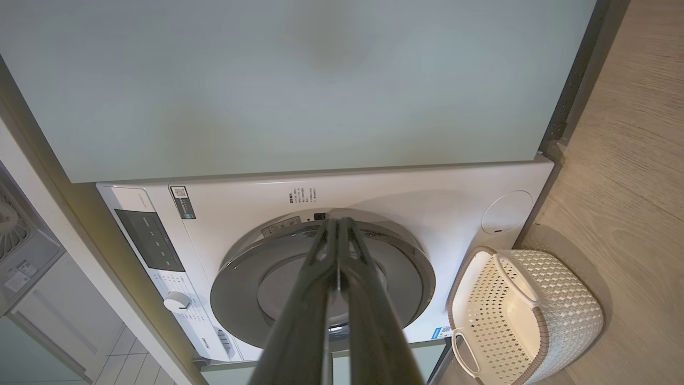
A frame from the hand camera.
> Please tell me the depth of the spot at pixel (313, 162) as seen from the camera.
41.2 cm or so.
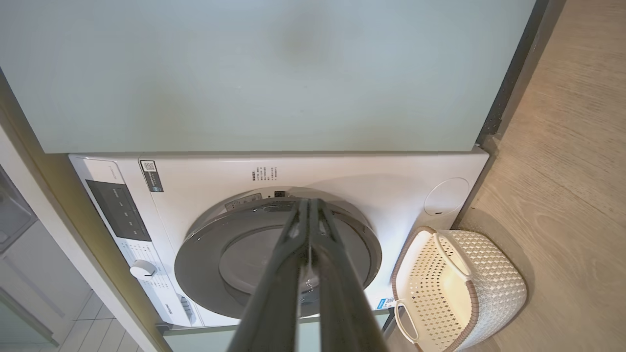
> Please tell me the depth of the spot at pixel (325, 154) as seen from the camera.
44.3 cm or so.
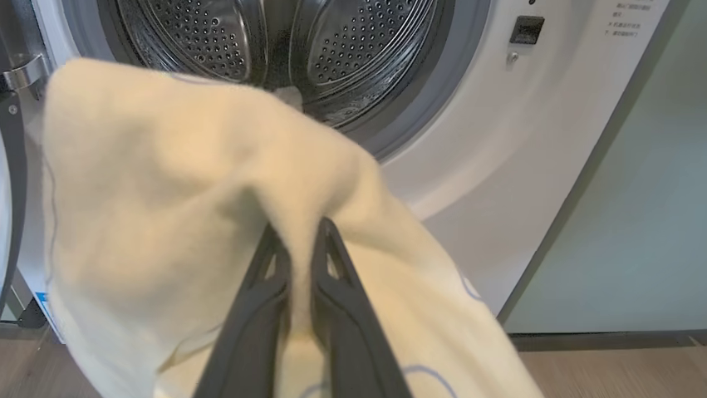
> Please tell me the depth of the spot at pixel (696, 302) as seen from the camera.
60.0 cm or so.
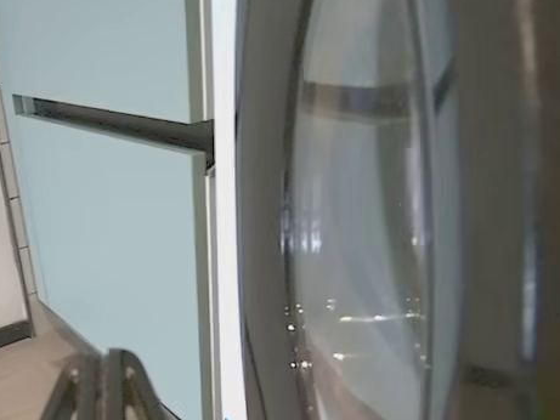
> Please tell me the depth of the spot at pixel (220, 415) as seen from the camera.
71.8 cm or so.
